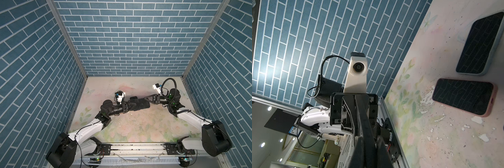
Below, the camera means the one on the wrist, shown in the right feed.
Up or down relative to the camera picture to get the arm pointing at the grey phone seen at (x=480, y=43)? Format: JSON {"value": "up"}
What lateral correction lines the TCP up with the grey phone seen at (x=480, y=43), in inches? Format: JSON Positive means left. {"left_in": -11.3}
How far should I advance the hand so its fingertips are level with the grey phone seen at (x=480, y=43), in inches? Format: JSON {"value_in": 9.1}
How far is it, along the gripper's heading, from the fingertips to the pink phone seen at (x=462, y=97), in inches? Format: JSON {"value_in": 6.7}
For alignment with the pink phone seen at (x=462, y=97), is a left correction of the hand required? Format: JSON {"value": false}
